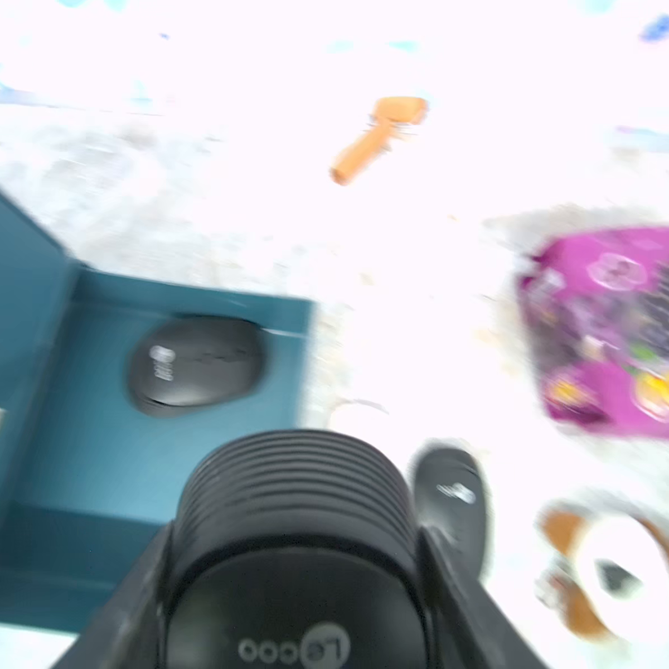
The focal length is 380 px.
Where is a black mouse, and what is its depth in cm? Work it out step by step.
Pixel: (196, 363)
Edge pixels: (128, 379), (262, 343)
Span in the image = √((262 − 128)² + (379 − 343)²) = 139 px
Real span ≈ 9.5 cm
Depth = focal length × real span ÷ span in the image = 380 × 9.5 ÷ 139 = 26.0 cm
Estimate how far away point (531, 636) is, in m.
0.284
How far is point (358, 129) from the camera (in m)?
0.453
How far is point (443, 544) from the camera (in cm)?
7.8
